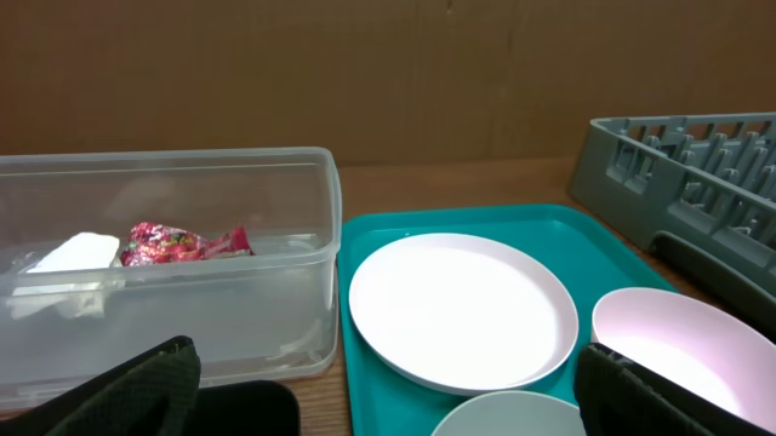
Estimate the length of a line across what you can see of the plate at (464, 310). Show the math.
Real span ≈ 18.0 cm
Edges: (352, 314), (576, 314)
Apparent span = 576 − 352 = 224 px
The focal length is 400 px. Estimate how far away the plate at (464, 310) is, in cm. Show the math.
Depth = focal length × real span / apparent span = 400 × 18.0 / 224 = 32.1 cm
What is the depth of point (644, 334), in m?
0.30
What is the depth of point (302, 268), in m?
0.24
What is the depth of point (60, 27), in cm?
47.1
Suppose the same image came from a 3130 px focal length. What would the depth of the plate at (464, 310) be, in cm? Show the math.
Depth = focal length × real span / apparent span = 3130 × 18.0 / 224 = 251.5 cm
